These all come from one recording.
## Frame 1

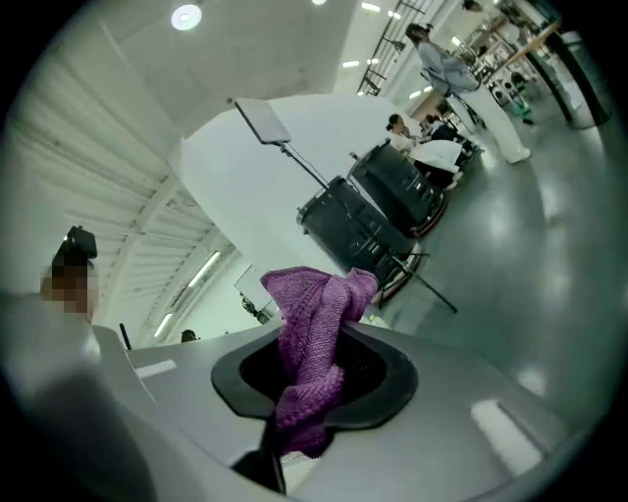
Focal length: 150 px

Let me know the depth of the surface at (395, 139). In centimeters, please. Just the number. 151.8
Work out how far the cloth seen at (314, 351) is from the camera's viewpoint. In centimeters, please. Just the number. 7.6
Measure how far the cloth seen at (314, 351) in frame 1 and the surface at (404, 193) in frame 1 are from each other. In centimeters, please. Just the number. 164.0
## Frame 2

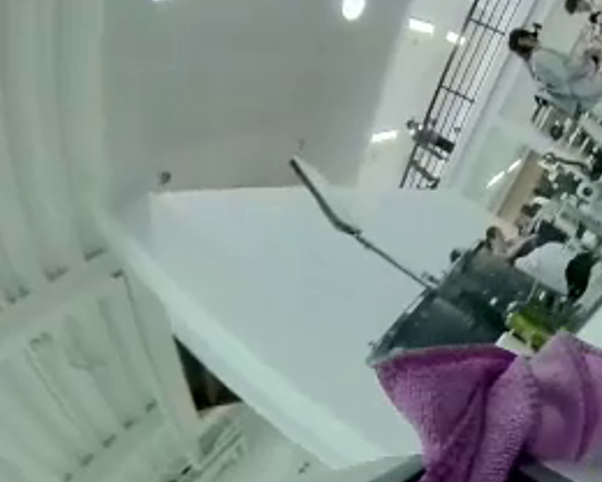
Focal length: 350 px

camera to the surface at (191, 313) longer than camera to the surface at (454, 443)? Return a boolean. True
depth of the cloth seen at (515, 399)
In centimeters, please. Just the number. 7.6
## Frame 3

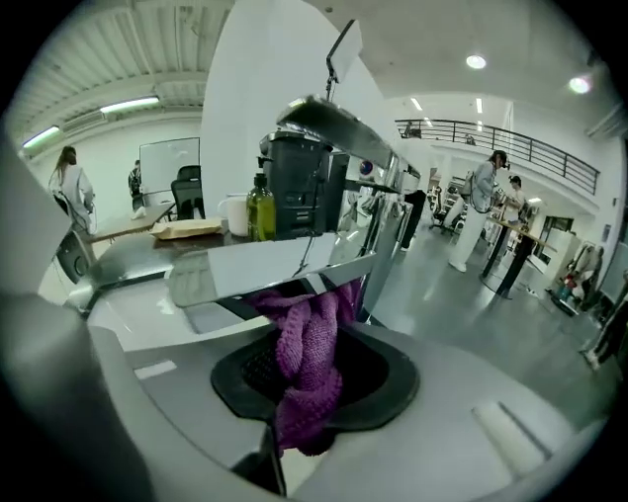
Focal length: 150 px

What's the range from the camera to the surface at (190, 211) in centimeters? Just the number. 158.5
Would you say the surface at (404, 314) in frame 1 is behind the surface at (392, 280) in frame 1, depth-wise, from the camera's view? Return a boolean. False
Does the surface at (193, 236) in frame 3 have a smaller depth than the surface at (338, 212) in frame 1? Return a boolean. True
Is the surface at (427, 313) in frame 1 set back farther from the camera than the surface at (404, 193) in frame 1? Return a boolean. False
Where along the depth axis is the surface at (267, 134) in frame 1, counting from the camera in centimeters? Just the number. 71.7
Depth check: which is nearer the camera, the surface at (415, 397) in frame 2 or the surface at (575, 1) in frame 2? surface at (415, 397) in frame 2
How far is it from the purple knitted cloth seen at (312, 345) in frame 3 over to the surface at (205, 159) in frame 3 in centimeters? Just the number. 91.1
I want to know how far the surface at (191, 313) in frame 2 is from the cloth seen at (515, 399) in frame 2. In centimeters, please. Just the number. 146.9
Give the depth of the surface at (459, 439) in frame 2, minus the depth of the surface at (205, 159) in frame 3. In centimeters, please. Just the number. -51.7
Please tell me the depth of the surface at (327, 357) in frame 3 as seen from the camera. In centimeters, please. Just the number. 8.1
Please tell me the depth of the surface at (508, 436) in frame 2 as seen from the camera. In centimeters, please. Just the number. 7.1
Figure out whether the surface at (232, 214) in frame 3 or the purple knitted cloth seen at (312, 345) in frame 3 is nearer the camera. purple knitted cloth seen at (312, 345) in frame 3
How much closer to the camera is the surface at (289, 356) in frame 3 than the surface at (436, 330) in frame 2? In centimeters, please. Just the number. 143.0
